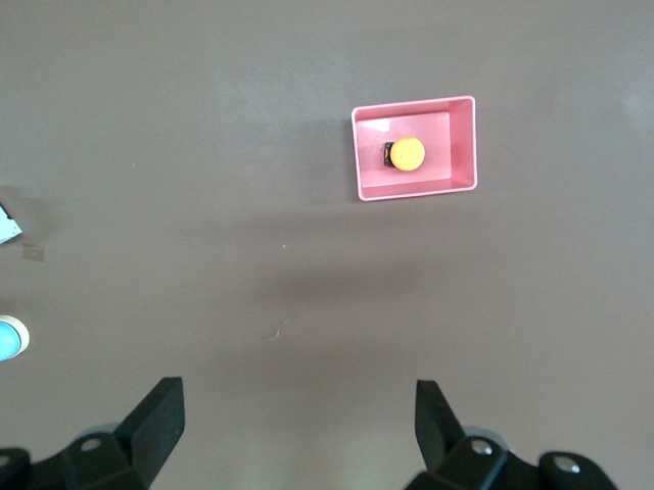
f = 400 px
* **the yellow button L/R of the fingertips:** right
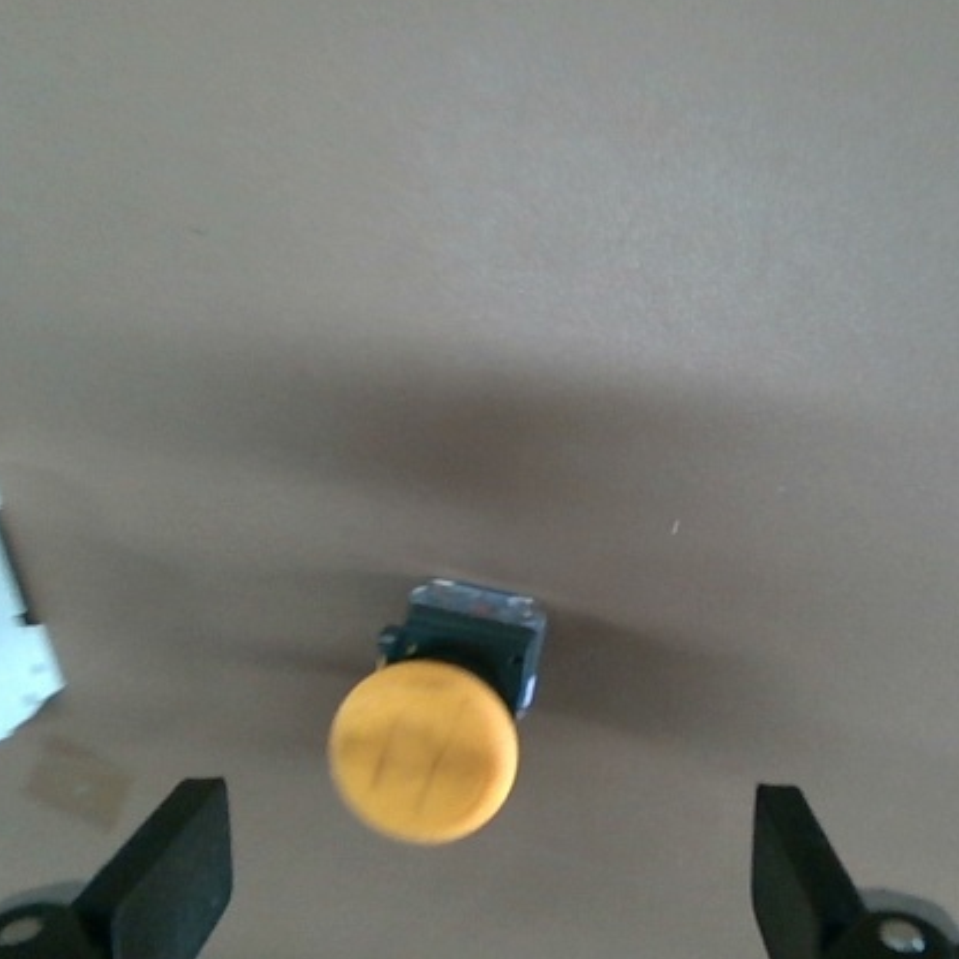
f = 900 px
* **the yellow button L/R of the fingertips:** left
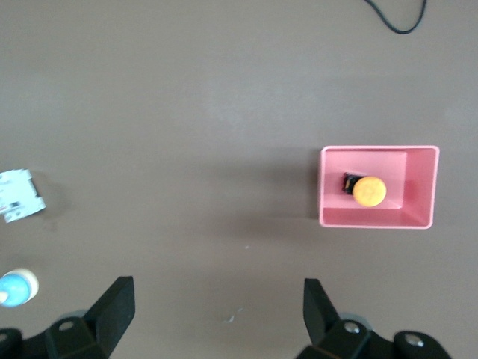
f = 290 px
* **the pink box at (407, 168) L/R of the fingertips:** right
